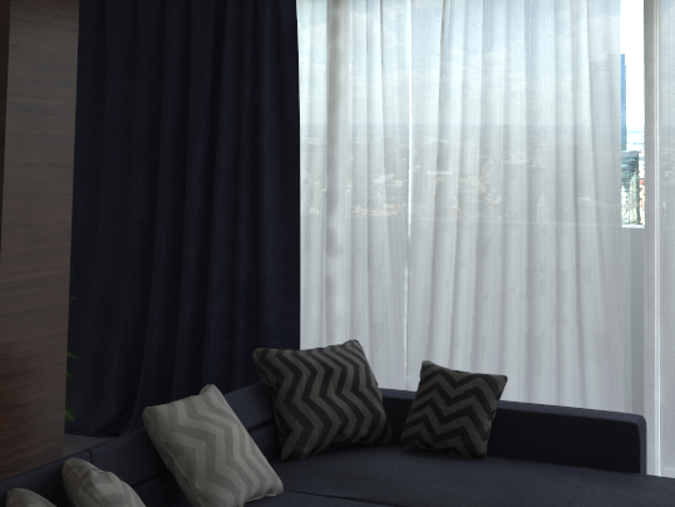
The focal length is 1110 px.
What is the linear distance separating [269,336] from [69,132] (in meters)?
1.65

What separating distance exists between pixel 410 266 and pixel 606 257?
102cm

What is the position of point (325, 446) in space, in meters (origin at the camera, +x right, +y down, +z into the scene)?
(-0.05, 0.81, 4.92)

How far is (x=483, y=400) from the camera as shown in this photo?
4916 mm

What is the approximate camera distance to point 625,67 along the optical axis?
5.37 m

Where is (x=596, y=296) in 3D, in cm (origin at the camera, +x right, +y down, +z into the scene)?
(126, 21, 545)

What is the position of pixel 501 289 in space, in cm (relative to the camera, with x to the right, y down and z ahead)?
(82, 18, 561)

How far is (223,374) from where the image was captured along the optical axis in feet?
20.6

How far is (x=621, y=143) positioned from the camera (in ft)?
17.8

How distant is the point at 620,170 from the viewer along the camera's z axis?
5.31 meters

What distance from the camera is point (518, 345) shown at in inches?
222

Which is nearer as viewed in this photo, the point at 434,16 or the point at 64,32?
the point at 64,32

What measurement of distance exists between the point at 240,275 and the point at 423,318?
104cm

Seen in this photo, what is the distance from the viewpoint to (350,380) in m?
5.05

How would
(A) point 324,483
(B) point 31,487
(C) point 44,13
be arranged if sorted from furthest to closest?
(C) point 44,13, (A) point 324,483, (B) point 31,487

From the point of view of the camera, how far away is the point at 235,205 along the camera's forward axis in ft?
20.2

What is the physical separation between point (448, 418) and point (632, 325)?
3.82 ft

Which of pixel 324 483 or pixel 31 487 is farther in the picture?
pixel 324 483

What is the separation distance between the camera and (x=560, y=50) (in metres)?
5.39

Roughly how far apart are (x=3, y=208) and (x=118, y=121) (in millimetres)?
1779

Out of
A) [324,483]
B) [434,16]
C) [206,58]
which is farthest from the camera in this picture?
[206,58]

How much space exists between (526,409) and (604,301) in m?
0.78

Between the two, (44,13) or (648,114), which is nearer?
(44,13)
